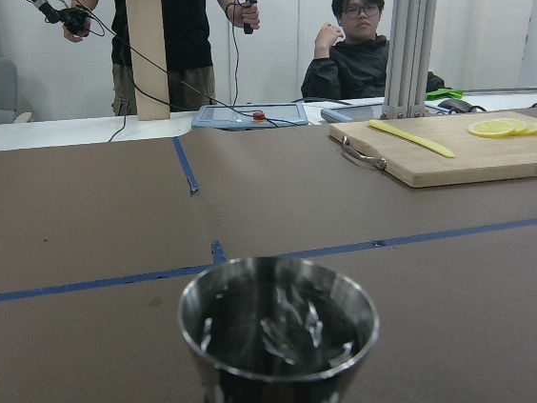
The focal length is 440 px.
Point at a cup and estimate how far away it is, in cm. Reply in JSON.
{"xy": [282, 331], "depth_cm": 22.0}
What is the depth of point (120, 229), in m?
0.415
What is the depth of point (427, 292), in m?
0.308
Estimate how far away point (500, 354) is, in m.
0.251
